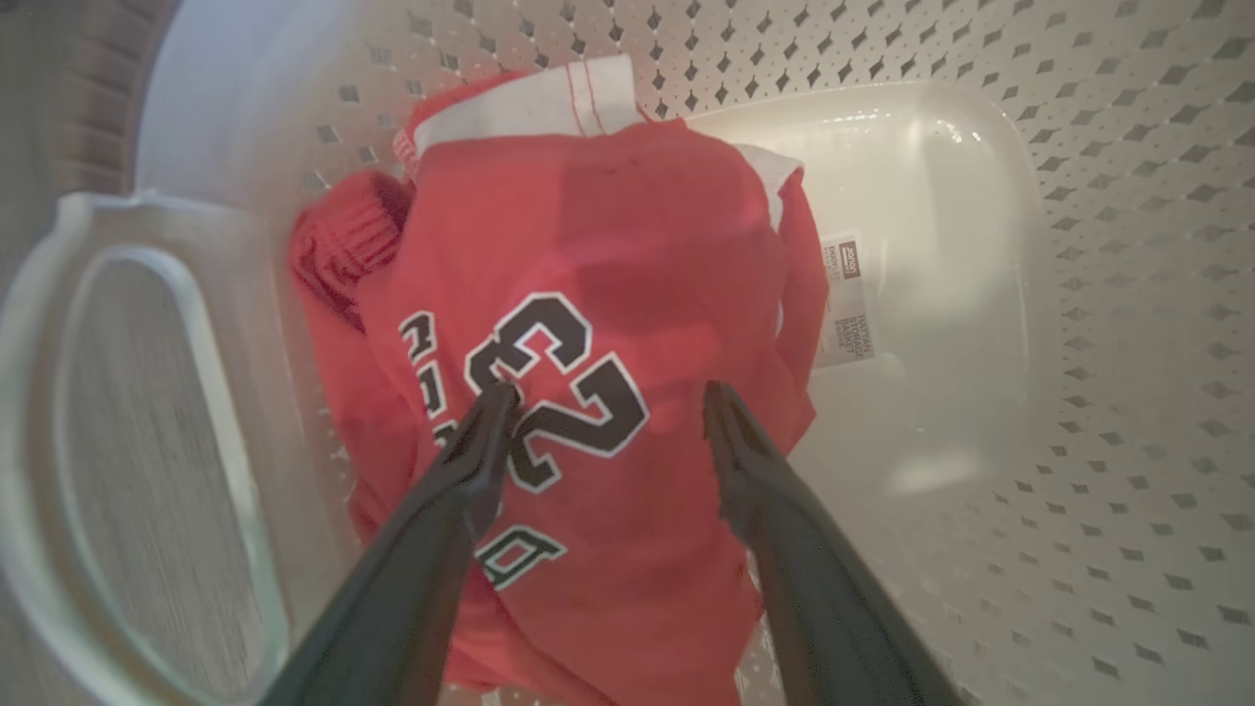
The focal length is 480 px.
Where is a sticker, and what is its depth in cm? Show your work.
Pixel: (848, 313)
Edge pixels: (828, 236), (845, 363)
Size in the image = sqrt((845 - 828)**2 + (363 - 236)**2) = 128 px
True size ~ 6.0 cm
Distance from the camera = focal length * true size / size in the image = 480 * 6.0 / 128 = 22.5 cm
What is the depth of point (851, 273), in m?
0.225
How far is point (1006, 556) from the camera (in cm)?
18.9
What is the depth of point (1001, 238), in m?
0.197
